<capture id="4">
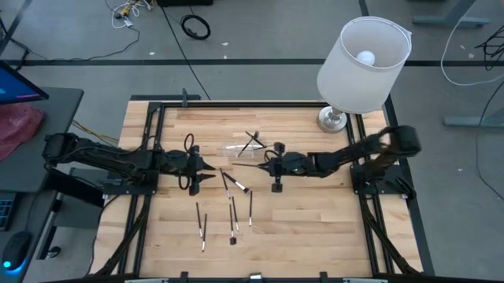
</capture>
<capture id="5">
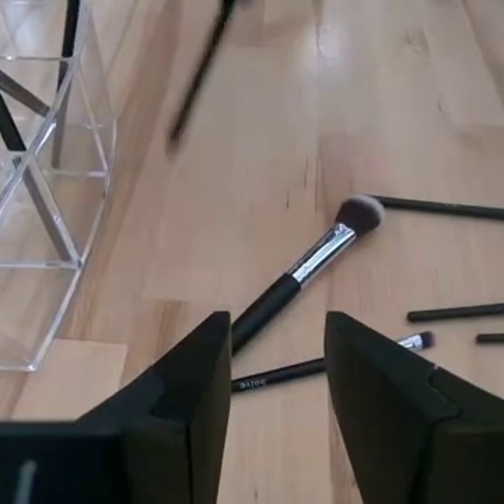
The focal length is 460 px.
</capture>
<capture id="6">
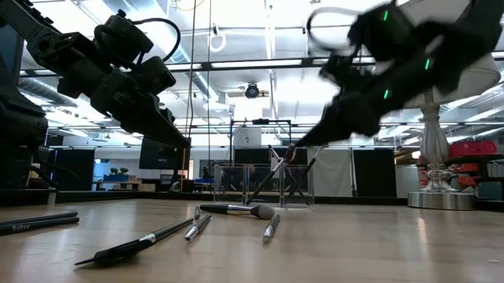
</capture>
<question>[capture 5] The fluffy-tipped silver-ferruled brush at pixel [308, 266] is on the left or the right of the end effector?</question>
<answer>right</answer>
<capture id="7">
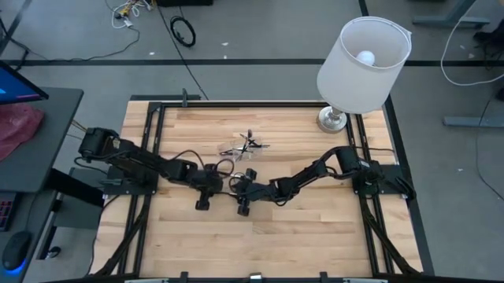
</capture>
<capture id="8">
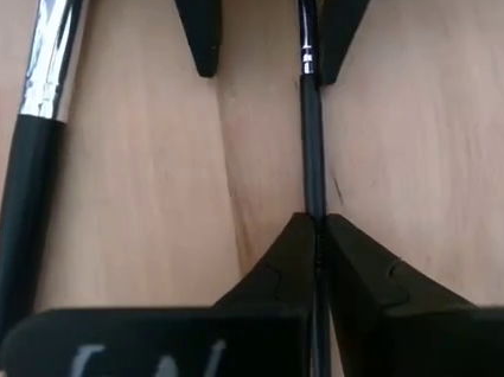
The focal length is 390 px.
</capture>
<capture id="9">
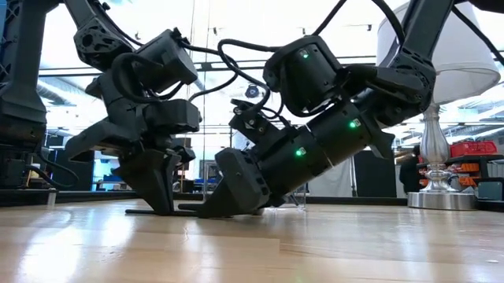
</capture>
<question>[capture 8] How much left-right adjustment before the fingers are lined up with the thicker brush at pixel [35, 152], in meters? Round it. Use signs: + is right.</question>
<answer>-0.07</answer>
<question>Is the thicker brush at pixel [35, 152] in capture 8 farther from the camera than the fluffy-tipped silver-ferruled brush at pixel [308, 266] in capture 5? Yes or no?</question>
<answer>No.</answer>
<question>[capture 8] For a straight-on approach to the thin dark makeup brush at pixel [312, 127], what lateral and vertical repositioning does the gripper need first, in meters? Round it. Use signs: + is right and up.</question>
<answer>0.00, 0.03</answer>
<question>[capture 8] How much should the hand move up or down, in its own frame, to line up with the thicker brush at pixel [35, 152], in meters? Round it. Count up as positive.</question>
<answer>0.03</answer>
